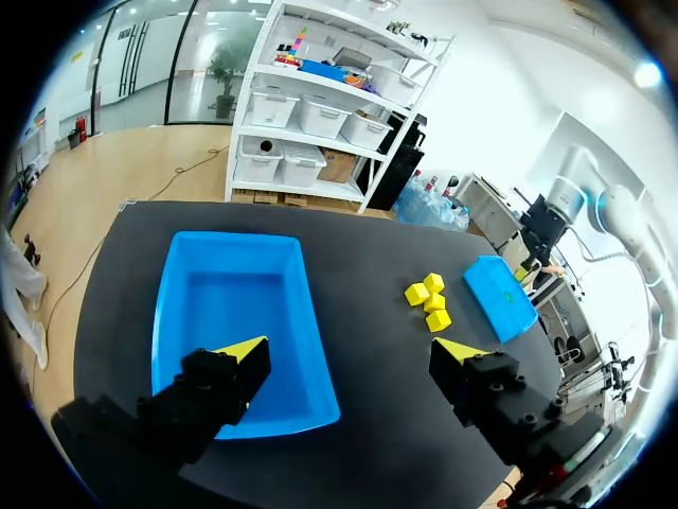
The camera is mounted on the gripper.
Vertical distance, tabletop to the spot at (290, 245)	6.2 cm
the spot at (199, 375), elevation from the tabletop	18.7 cm
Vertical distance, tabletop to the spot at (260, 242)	6.3 cm
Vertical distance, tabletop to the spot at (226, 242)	5.8 cm
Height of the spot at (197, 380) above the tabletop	18.5 cm
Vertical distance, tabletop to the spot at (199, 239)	6.0 cm
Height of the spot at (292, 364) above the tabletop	0.0 cm
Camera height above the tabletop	27.0 cm
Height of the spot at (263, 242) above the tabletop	6.3 cm
